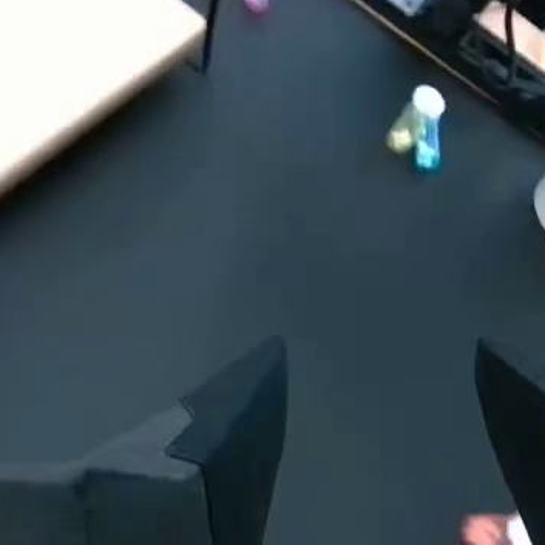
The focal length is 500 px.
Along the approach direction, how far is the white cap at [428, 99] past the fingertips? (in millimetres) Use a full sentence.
Measured along the approach axis, the fingertips are short of the white cap at [428, 99] by 354 millimeters.

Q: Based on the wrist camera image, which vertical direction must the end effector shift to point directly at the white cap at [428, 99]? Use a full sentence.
In the camera picture, the jaws need to travel toward the white cap at [428, 99] by going up.

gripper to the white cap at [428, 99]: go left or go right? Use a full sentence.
The white cap at [428, 99] is positioned to the gripper's right.

